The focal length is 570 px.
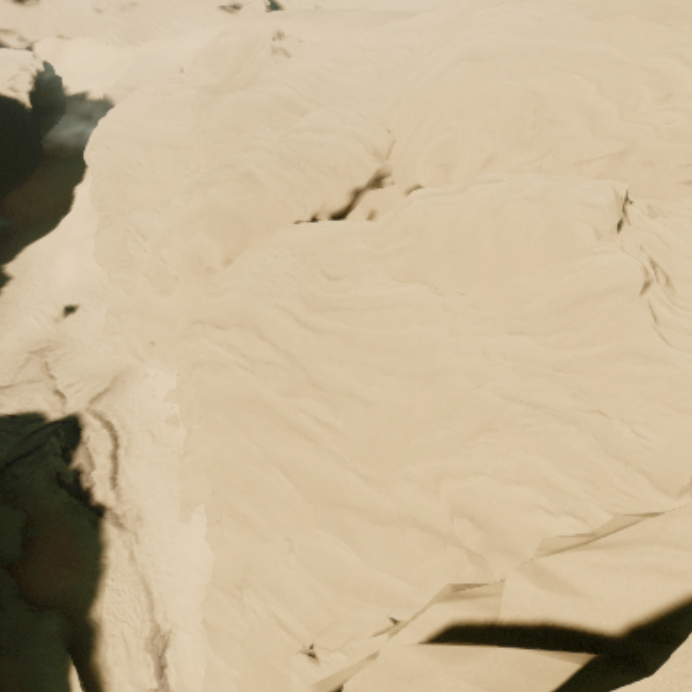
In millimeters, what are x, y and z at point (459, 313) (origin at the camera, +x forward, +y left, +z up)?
(18910, -3513, 1148)

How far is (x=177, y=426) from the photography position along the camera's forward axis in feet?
101

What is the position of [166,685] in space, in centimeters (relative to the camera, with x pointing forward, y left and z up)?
(2178, 675, -1230)

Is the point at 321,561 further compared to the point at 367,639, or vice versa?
the point at 321,561

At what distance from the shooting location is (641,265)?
15.4m

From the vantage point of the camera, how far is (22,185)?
51793 mm

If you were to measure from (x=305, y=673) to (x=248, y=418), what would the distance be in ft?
26.8

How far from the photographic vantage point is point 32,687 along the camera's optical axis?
67.8 feet

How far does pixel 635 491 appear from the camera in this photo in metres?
13.6

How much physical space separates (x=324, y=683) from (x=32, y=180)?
2286 inches

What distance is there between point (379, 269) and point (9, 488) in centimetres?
2206

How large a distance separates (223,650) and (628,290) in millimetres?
18008

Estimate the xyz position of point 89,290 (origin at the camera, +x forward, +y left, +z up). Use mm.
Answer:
(41544, 19883, 4315)

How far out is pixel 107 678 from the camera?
21.9 m

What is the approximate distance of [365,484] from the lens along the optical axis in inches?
759

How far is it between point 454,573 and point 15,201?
52871mm

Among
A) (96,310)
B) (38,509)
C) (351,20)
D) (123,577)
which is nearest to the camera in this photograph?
(123,577)

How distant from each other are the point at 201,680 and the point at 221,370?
11.1 metres

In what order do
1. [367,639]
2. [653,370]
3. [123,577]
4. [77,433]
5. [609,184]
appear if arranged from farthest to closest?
1. [77,433]
2. [123,577]
3. [609,184]
4. [653,370]
5. [367,639]

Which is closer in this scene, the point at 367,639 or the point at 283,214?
the point at 367,639

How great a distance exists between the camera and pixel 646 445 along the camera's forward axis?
45.9 ft

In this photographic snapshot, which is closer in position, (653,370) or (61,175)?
(653,370)

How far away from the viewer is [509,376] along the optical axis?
16.6 meters
